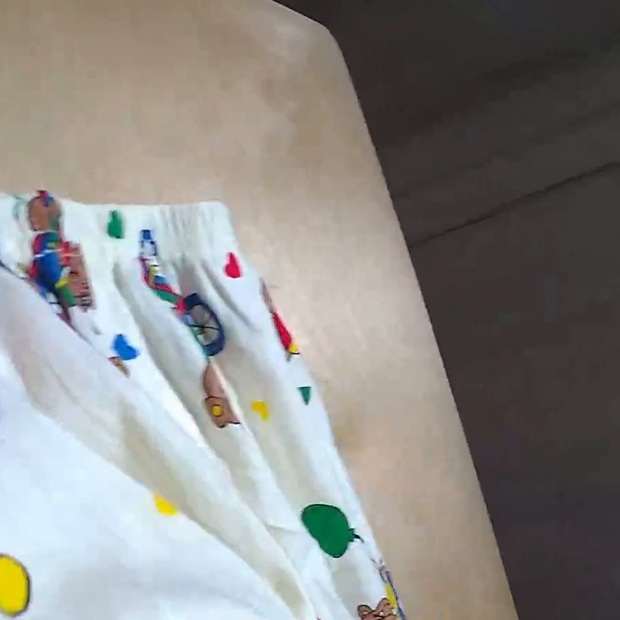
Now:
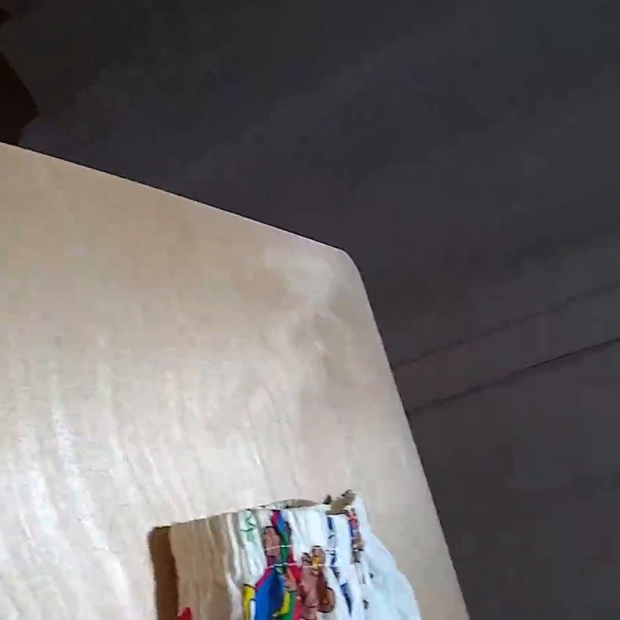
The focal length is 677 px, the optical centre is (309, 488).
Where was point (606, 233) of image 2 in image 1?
[611, 50]
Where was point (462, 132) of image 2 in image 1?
out of view
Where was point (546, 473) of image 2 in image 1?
[549, 300]
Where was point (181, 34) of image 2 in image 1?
out of view
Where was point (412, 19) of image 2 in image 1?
out of view
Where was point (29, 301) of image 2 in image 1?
out of view
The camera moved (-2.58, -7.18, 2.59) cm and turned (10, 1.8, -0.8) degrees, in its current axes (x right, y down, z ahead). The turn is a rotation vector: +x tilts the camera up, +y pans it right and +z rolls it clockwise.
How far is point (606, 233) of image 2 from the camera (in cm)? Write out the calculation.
Match in image 1: (611, 50)
Lens distortion: too large to triangulate
Depth ~ 87.1 cm
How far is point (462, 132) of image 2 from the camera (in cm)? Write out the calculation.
Match in image 1: out of view, so can't triangulate
Depth ~ 93.0 cm
